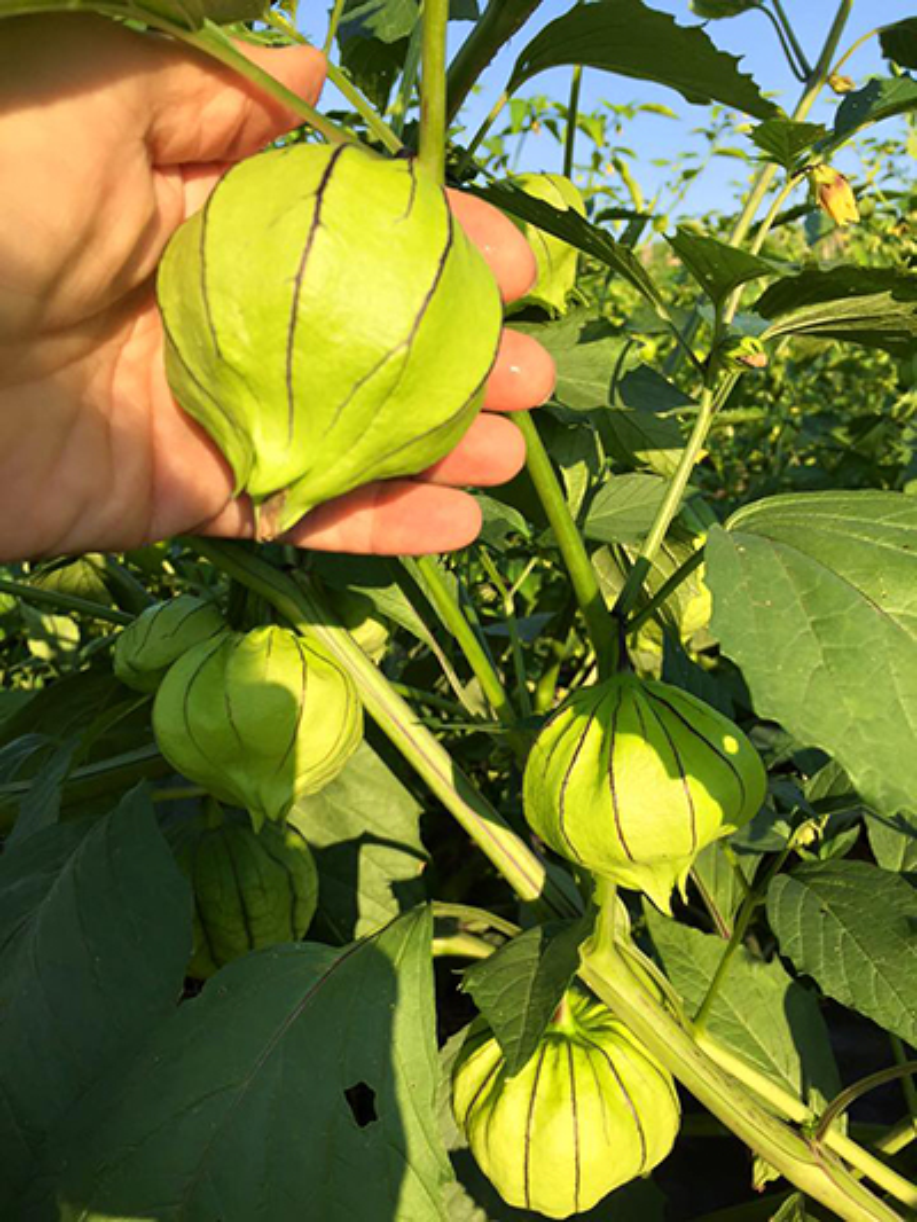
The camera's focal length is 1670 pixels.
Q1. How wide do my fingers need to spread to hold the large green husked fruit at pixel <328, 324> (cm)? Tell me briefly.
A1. Probably around 5.9 centimeters.

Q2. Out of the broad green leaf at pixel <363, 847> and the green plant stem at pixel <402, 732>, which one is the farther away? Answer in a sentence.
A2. I think the broad green leaf.

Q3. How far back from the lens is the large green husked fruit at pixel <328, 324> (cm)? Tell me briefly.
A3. Roughly 26.8 centimeters from the viewpoint.

